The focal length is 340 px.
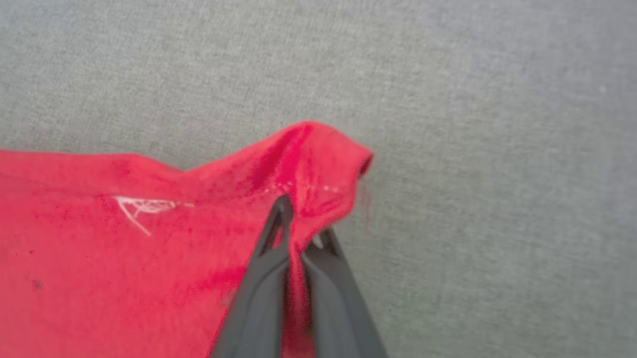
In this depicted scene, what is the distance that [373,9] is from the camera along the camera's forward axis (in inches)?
7.44

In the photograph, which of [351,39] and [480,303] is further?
[351,39]

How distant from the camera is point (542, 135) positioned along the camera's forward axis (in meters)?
0.167

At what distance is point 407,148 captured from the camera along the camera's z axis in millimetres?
168

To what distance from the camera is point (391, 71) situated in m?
0.178

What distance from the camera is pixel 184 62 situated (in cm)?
18.5

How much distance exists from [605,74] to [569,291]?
109 mm

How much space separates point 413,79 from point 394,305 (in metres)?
0.112

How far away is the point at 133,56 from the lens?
0.188 meters

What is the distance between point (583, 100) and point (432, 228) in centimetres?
9.9

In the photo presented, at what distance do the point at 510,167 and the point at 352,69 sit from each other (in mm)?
91

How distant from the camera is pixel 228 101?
6.99 inches

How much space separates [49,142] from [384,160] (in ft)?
0.607

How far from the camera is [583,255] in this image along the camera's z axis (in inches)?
6.06

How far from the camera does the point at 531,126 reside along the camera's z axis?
16.8 cm

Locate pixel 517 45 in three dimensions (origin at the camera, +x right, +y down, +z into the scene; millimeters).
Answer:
(102, -69, 179)

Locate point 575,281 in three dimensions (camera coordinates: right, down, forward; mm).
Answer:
(113, 45, 152)

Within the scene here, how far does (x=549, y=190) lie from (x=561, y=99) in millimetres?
47

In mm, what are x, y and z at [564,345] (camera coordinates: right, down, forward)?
(106, 72, 147)

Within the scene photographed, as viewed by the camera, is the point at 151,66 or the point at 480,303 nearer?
the point at 480,303
